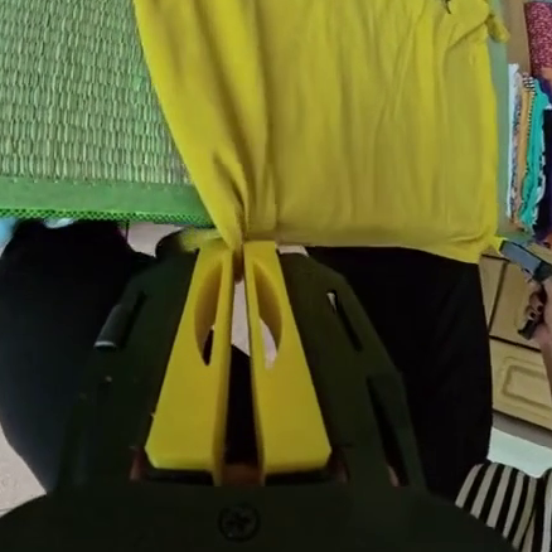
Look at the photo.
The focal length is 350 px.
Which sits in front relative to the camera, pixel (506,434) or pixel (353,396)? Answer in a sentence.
It looks like pixel (353,396) is nearer.
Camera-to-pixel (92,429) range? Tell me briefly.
Looks like 0.063 m.
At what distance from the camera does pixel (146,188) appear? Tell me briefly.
About 0.147 m from the camera.
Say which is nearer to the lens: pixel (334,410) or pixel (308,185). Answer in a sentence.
Pixel (334,410) is closest.
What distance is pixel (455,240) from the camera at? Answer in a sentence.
It's 0.397 m away.
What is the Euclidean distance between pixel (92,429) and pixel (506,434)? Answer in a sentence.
I'd say 1.652 m.
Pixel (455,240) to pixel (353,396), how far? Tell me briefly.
roughly 0.384 m
